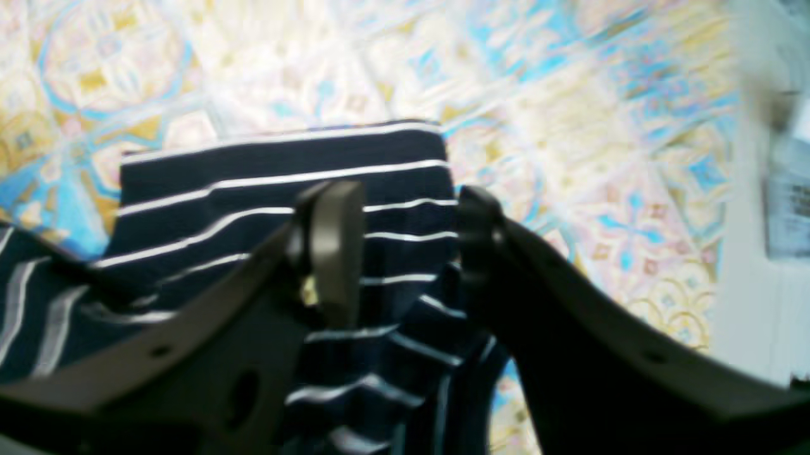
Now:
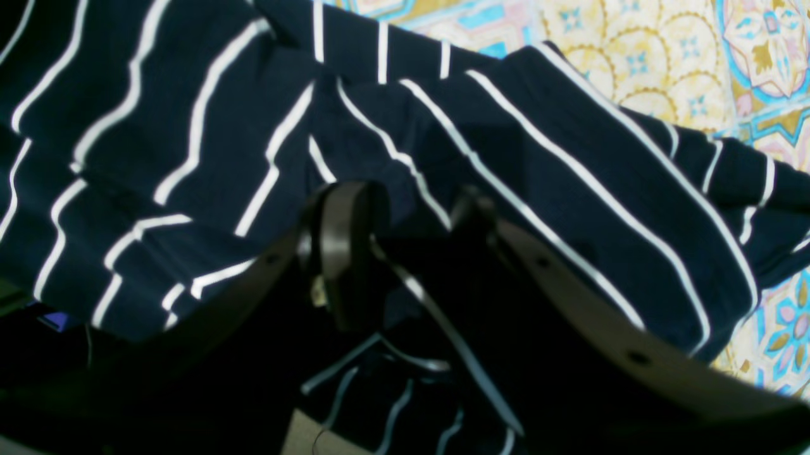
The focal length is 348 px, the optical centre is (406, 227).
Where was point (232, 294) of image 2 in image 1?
on the gripper
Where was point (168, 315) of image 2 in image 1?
out of view
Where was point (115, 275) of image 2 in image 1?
out of view
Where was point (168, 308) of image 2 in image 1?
out of view
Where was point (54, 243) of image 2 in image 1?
out of view
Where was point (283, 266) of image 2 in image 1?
on the gripper
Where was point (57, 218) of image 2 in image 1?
out of view
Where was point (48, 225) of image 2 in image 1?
out of view
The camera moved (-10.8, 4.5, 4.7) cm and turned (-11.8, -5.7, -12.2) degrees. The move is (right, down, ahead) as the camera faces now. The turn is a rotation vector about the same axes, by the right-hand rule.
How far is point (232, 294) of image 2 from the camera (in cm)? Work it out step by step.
Match in image 1: it moves with the camera, so can't triangulate
Depth by eye ≈ 7.2 cm
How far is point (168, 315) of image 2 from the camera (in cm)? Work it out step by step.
Match in image 1: out of view, so can't triangulate
Depth by eye ≈ 12.3 cm
